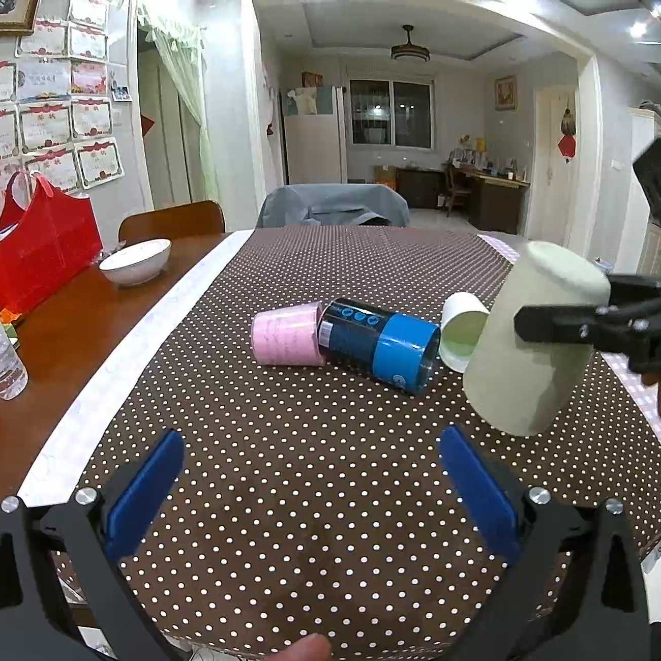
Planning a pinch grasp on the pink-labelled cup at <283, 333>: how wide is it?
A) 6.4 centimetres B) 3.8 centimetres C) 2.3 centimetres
A
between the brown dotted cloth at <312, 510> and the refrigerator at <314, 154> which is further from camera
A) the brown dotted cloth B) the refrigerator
B
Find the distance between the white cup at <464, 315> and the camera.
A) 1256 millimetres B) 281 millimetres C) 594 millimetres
B
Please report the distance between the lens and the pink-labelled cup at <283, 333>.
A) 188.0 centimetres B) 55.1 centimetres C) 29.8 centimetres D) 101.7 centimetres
C
